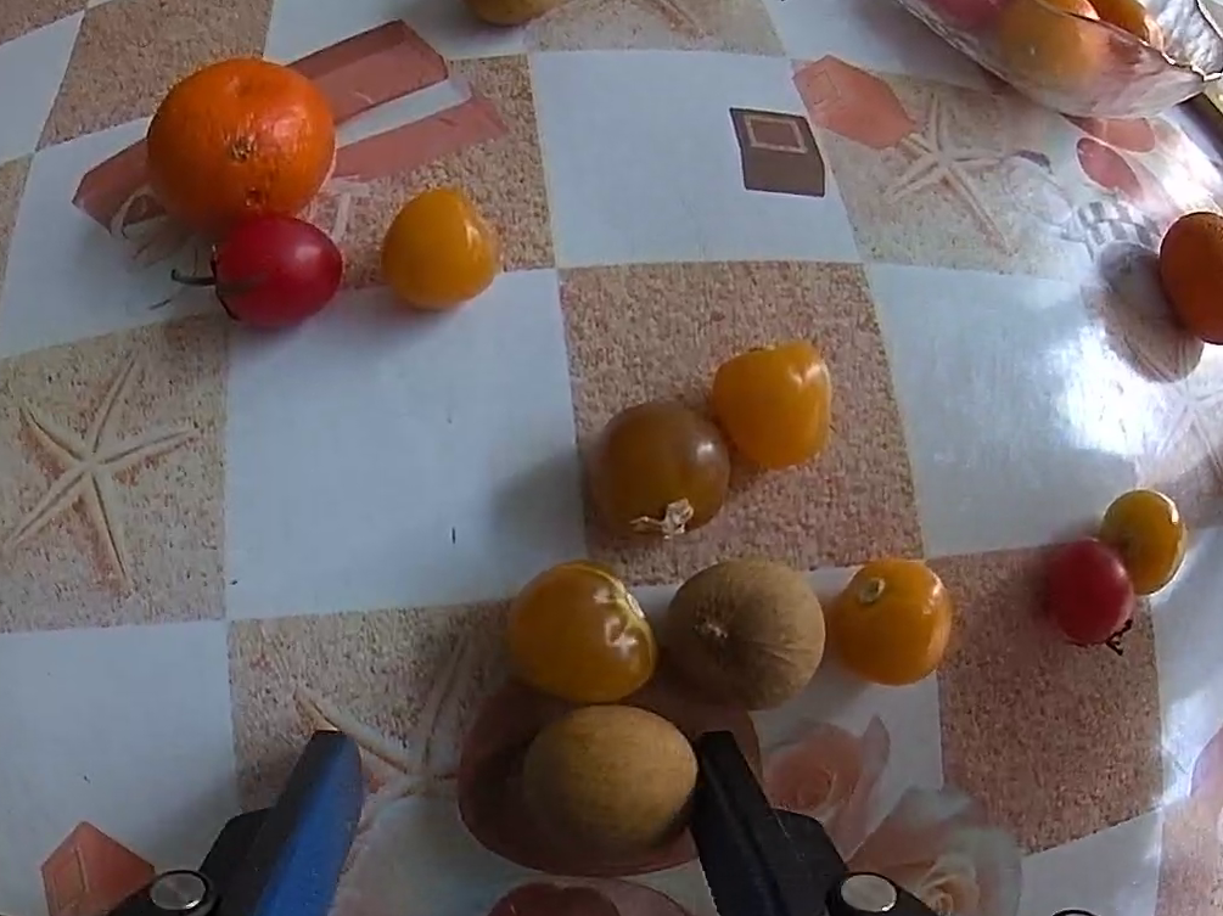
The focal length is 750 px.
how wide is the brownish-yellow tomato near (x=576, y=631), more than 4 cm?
Nope.

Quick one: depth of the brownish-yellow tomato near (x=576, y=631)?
11.0 cm.

